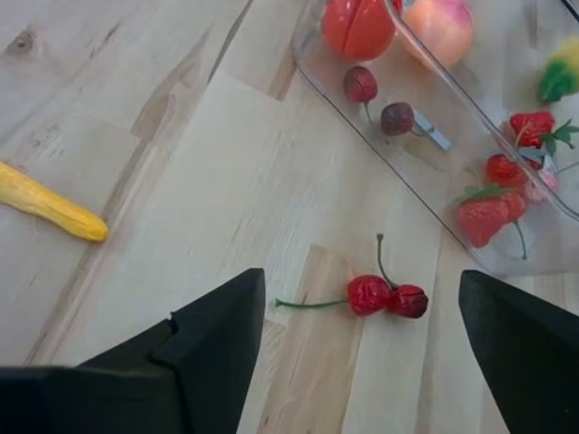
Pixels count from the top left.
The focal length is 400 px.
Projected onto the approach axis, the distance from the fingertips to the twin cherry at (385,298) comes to 94 mm.
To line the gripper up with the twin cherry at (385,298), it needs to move 21 mm to the right.
